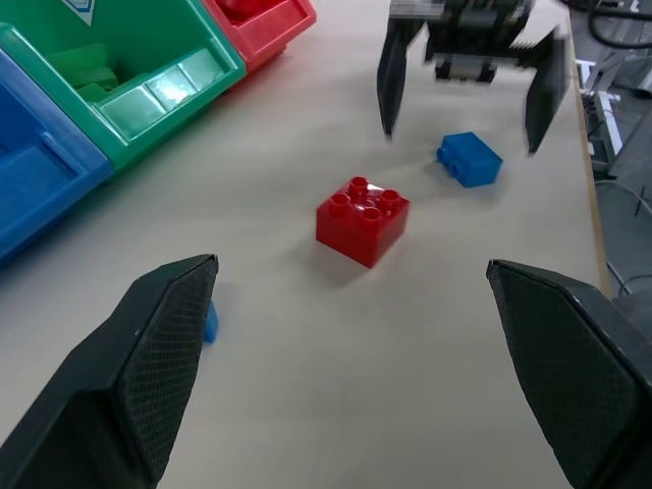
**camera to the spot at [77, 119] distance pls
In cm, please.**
~18.4 centimeters

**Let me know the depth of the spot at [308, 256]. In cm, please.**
~19.4 centimeters

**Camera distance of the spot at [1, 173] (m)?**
~0.159 meters

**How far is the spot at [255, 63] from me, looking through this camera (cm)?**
~29.3 centimeters

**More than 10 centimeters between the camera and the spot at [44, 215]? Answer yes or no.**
yes

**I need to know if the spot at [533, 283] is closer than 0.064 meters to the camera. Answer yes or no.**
no

